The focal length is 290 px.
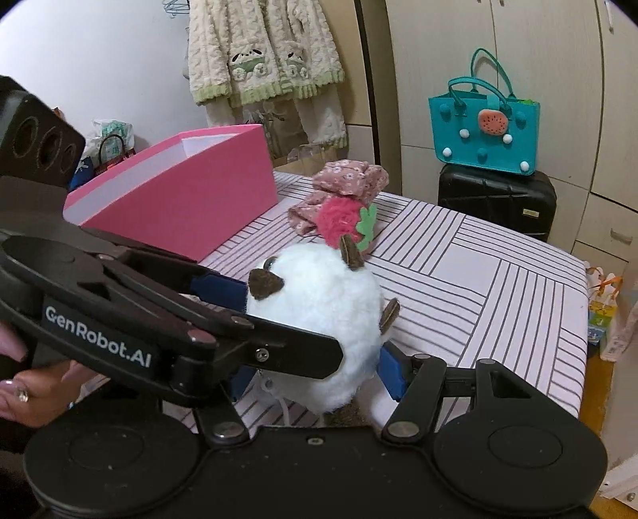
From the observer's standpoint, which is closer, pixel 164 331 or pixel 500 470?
pixel 500 470

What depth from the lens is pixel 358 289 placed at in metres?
0.122

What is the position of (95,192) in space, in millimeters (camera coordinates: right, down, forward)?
(-317, -123, 332)

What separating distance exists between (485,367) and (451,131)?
791 millimetres

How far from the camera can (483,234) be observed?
281mm

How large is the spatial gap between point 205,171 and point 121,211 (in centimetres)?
9.9

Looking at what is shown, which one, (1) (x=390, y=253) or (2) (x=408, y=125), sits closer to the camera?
(1) (x=390, y=253)

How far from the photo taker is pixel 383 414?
16.3cm

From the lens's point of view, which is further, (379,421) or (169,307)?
(379,421)

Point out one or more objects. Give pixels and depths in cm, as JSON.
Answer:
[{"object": "pink box", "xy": [180, 200], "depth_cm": 26.2}]

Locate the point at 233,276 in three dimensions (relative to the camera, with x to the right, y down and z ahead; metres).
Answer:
(-0.079, -0.001, 0.283)

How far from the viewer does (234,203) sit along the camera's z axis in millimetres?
324

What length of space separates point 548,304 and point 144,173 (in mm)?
539

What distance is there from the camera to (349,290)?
12.0cm

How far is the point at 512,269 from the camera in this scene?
237 millimetres

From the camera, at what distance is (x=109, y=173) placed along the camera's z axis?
34.1cm

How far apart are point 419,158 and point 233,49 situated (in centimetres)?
74.5

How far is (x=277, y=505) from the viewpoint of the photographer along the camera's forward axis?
0.037 m
